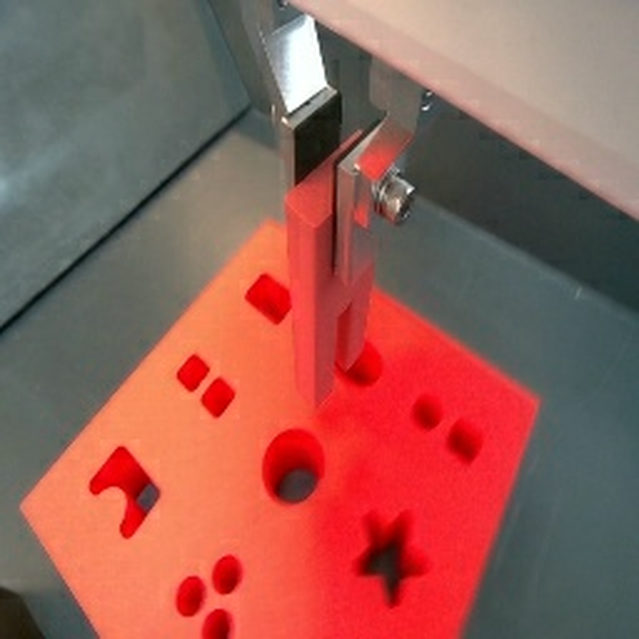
The distance from the camera to point (203, 151) is 46 cm.
In the real scene, point (595, 540) and point (203, 151) are separated by 46 cm, point to point.
From the viewpoint of this photo, point (63, 408) is 31 cm away.
Going straight from point (420, 315) to point (348, 473) covers 15 cm.
Point (253, 430) and point (507, 363) are 21 cm apart.
Between point (507, 363) and point (253, 430), the nearer to the camera turns out to be point (253, 430).
Point (348, 473) has a depth from the camera of 23 cm.
